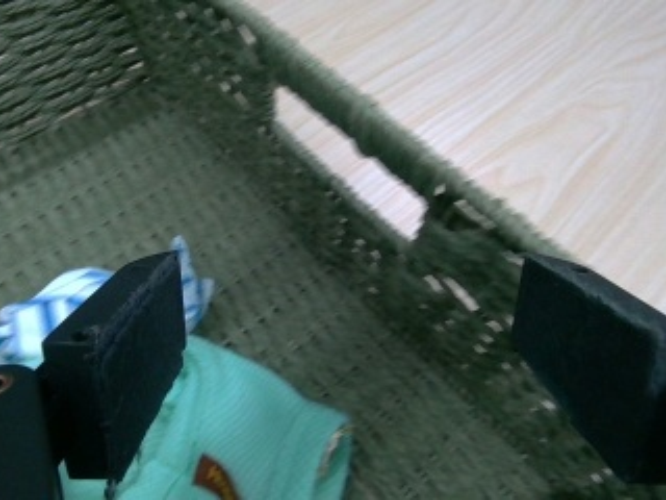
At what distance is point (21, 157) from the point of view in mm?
266

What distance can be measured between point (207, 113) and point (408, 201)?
127 mm

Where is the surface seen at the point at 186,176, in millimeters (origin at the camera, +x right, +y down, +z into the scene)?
(-87, -44, 263)

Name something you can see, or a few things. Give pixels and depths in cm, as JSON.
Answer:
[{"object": "blue-striped cloth", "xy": [26, 321], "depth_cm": 16.6}, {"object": "mint-green folded cloth", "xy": [254, 415], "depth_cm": 17.7}]

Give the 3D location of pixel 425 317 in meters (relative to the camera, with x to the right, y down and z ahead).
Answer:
(0.038, 0.028, 0.191)

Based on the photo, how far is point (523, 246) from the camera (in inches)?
4.78

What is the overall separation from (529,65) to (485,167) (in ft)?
0.37

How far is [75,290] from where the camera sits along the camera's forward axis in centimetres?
18.6

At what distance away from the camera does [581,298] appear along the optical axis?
8.1 centimetres

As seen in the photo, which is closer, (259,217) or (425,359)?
(425,359)

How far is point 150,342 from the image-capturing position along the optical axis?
0.269 feet

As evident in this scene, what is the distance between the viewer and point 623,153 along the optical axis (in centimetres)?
29.9

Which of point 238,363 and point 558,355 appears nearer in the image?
point 558,355

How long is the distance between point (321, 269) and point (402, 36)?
0.715ft

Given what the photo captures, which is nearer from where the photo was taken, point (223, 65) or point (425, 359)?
point (223, 65)

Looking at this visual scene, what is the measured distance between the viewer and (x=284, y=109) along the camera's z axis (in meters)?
0.31

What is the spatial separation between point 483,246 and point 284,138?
0.328 feet

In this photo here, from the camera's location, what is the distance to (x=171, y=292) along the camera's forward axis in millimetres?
91
